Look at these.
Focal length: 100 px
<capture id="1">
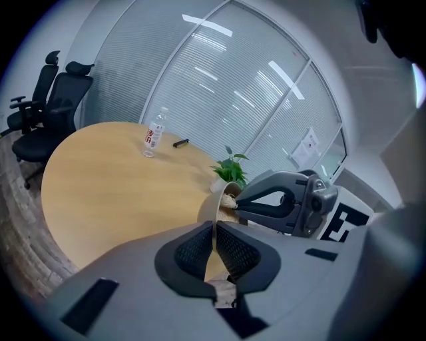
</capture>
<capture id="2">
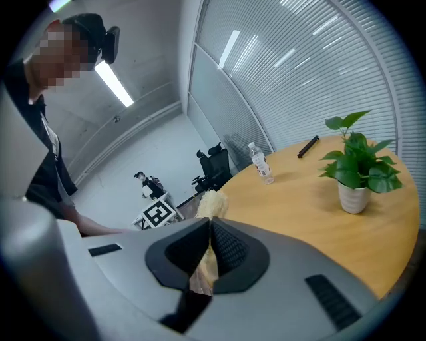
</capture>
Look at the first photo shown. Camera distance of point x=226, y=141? Approx. 958mm
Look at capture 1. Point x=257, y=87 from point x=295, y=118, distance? Approx. 540mm
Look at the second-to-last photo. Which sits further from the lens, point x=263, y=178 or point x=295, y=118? Point x=295, y=118
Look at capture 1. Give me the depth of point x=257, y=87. Approx. 733mm
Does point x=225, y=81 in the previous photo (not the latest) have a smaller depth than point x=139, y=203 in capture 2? Yep
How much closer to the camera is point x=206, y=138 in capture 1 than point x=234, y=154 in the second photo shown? 985mm
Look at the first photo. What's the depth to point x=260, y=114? Approx. 855mm
